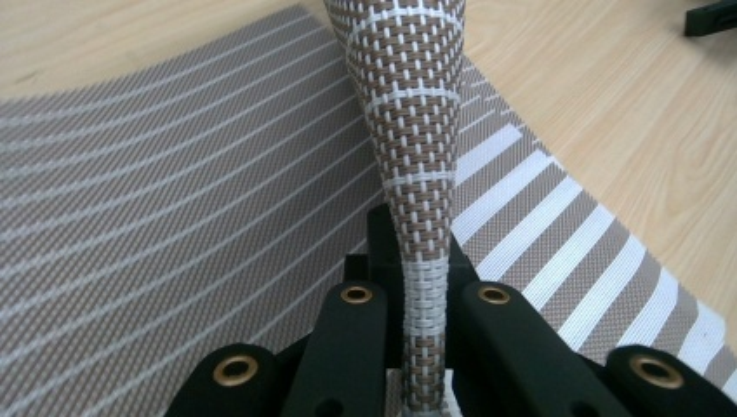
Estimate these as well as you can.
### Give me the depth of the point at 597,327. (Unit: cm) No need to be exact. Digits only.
18

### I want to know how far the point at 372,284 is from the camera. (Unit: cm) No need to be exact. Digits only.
8

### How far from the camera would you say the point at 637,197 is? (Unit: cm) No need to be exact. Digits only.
22

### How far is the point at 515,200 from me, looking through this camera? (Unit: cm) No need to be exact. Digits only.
20

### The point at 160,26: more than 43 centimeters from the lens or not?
No.

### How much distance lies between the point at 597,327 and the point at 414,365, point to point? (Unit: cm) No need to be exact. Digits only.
15

